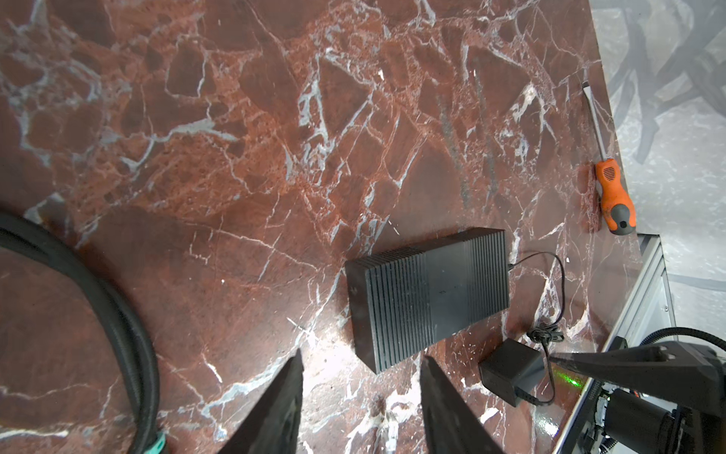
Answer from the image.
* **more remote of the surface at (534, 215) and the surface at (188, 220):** The surface at (534, 215).
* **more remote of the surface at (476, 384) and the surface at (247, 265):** The surface at (476, 384).
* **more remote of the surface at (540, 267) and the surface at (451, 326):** The surface at (540, 267).
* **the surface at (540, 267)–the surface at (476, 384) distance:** 145 mm.
